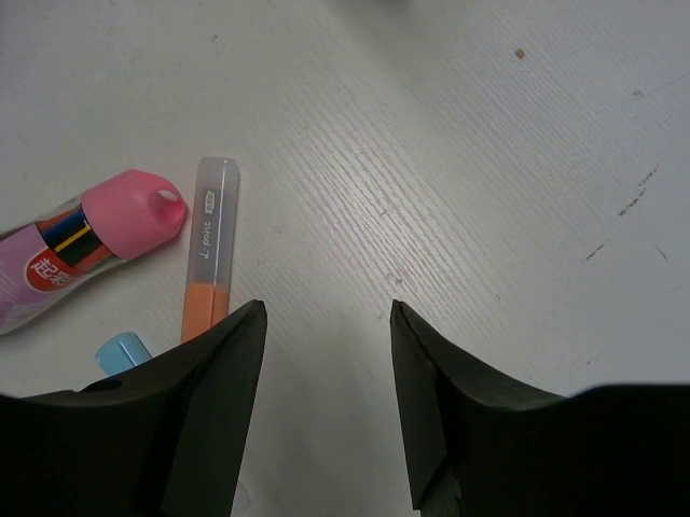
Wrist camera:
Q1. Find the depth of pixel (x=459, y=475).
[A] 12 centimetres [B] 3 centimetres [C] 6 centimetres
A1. C

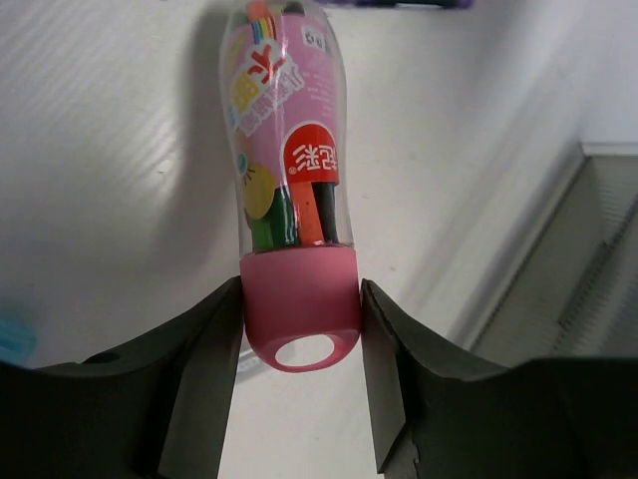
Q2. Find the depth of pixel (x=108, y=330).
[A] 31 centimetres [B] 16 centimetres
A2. B

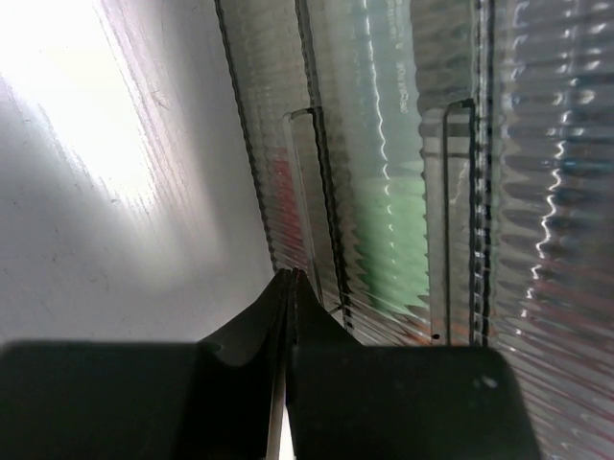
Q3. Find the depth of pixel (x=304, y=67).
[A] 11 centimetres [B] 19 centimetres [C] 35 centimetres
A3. A

